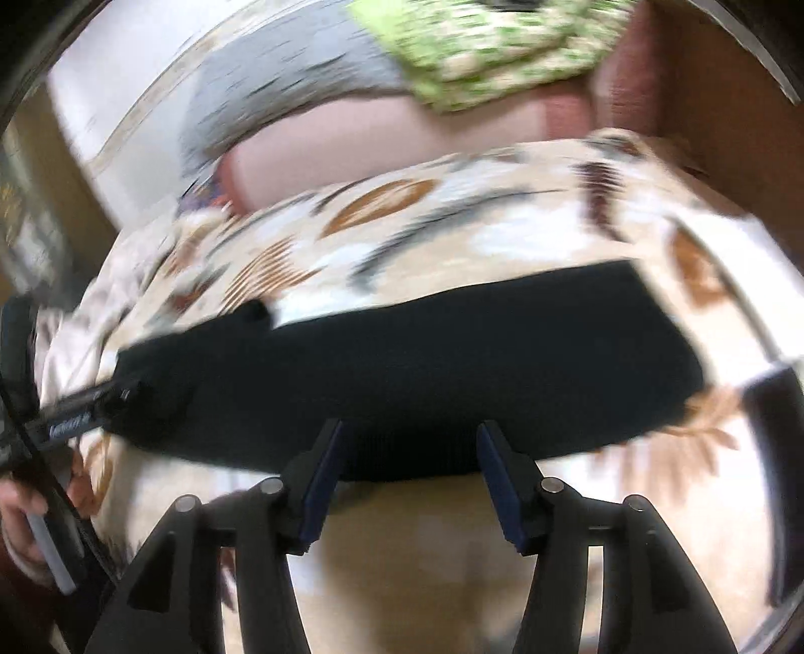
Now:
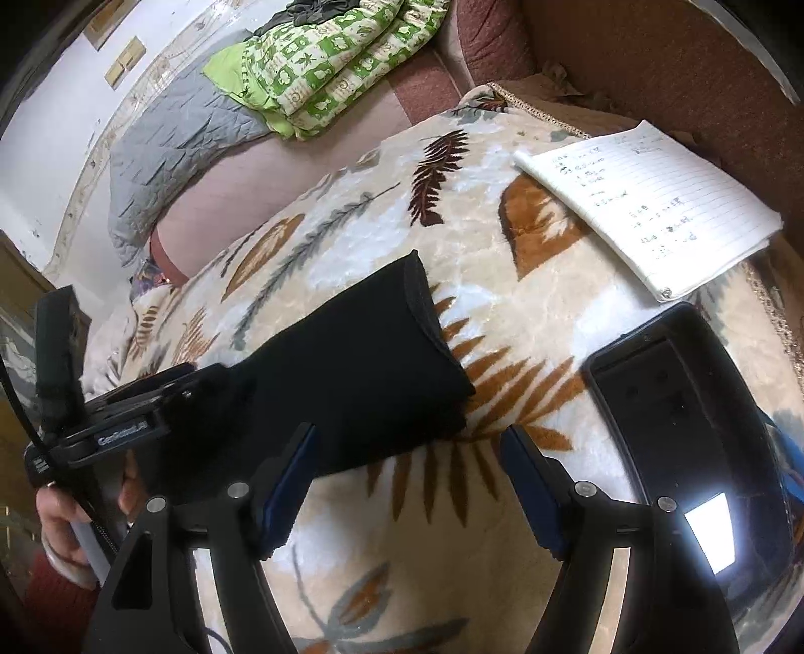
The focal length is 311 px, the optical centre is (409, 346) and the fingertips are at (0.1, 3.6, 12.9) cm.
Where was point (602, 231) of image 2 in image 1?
[747, 298]
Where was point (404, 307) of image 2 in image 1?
[641, 305]
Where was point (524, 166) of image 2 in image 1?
[682, 222]
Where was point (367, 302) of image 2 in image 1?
[590, 288]
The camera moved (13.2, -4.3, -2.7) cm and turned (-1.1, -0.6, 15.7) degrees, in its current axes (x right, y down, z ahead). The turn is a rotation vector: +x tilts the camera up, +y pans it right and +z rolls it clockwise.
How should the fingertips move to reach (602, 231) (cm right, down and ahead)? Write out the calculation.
Match in image 1: (747, 298)
Lens distortion: too large to triangulate
Estimated depth ~ 15.0 cm
Right of the camera ~ 11.5 cm
Down from the camera ~ -6.9 cm
Offset = (right, down, depth) - fingertips = (11.5, -6.9, 15.0) - (0.1, 3.6, 12.9) = (11.4, -10.5, 2.1) cm
Between the fingers? no
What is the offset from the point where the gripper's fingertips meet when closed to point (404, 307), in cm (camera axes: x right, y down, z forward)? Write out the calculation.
Match in image 1: (641, 305)
Lens distortion: too large to triangulate
Estimated depth ~ 16.4 cm
Right of the camera = (x - centre x) * depth / focal length = (404 - 409) * 16.4 / 311 = -0.3 cm
Down from the camera = (y - centre y) * depth / focal length = (307 - 346) * 16.4 / 311 = -2.1 cm
Offset = (right, down, depth) - fingertips = (-0.3, -2.1, 16.4) - (0.1, 3.6, 12.9) = (-0.4, -5.7, 3.5) cm
Between the fingers? no
